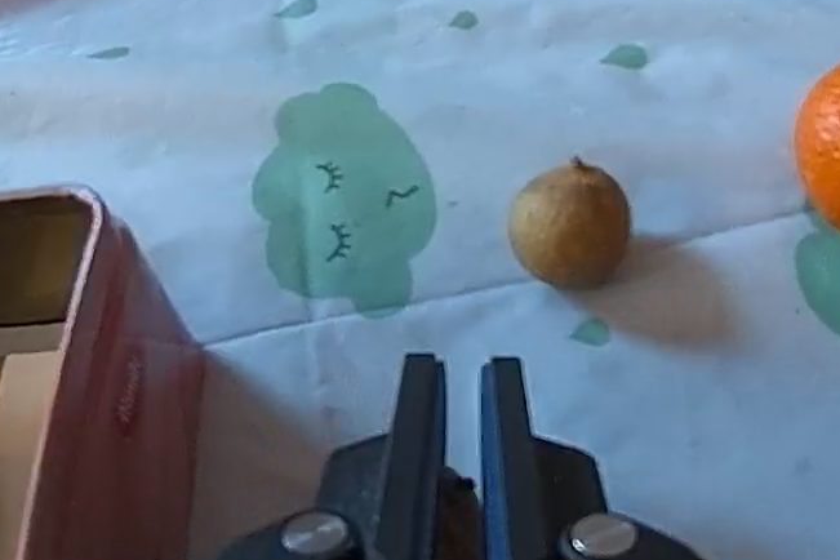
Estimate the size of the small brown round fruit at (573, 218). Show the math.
Physical size ≈ 2.5 cm
Endpoints: (542, 280), (598, 169)
Size in the image = √((598 − 542)² + (280 − 169)²) = 124 px
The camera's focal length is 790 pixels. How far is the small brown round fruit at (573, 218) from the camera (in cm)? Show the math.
Distance from the camera = focal length × physical size ÷ size in the image = 790 × 2.5 ÷ 124 = 15.9 cm
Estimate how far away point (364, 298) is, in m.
0.16
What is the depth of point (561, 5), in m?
0.23
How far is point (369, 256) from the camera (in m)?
0.17
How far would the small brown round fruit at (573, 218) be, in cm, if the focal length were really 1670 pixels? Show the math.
Distance from the camera = focal length × physical size ÷ size in the image = 1670 × 2.5 ÷ 124 = 33.7 cm
